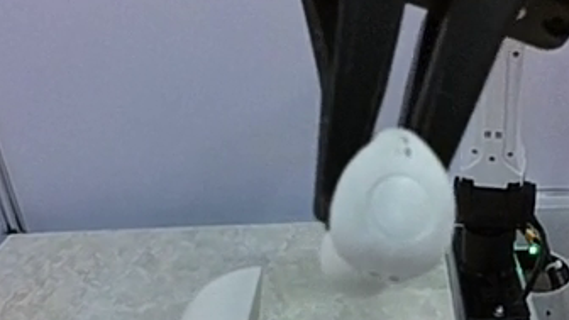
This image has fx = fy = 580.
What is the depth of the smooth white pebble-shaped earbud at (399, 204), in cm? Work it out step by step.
Real size ≈ 1.6 cm
Opposite edges: (335, 192), (455, 216)
Size in the image = √((455 - 335)² + (216 - 192)²) = 122 px
Depth = focal length × real size / size in the image = 580 × 1.6 / 122 = 7.6 cm
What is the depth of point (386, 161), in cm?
7.2
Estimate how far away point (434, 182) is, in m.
0.073
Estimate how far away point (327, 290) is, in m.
0.670
